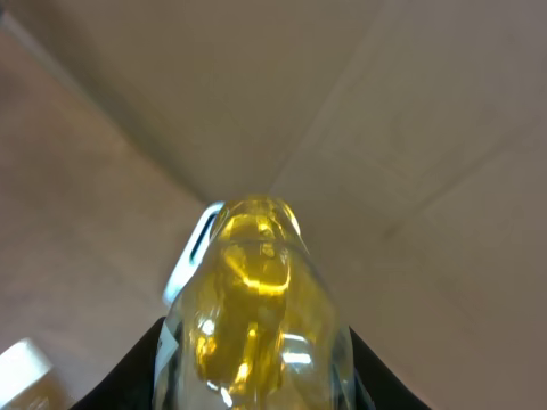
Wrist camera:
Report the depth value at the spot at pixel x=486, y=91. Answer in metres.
approximately 0.289 metres
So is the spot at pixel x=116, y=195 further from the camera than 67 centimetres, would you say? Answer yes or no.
no
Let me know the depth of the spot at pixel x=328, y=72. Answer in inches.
approximately 13.9 inches
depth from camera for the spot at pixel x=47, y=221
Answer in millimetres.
approximately 478 millimetres
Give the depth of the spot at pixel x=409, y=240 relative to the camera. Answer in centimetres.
approximately 40.8 centimetres
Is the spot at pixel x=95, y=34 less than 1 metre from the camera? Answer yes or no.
yes
